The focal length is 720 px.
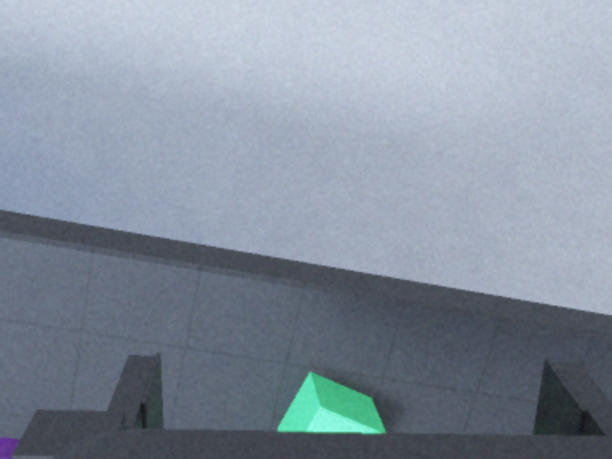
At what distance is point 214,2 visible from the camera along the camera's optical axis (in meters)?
0.93

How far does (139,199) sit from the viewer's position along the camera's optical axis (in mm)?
992

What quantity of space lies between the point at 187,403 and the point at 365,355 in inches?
3.03

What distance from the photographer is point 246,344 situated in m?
0.30

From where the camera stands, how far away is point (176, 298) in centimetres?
28.6

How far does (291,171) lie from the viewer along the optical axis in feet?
3.31

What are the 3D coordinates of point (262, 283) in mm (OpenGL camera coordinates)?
(-17, -22, -289)

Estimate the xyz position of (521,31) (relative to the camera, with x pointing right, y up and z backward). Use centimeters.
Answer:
(28.7, 26.4, -99.5)

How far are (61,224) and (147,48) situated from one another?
692 millimetres

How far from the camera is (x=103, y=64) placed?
3.067 ft

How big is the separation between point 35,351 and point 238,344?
0.08m

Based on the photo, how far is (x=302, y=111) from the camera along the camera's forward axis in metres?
0.99

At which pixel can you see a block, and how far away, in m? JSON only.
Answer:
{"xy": [329, 408], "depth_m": 0.278}

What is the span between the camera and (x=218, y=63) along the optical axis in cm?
95.4
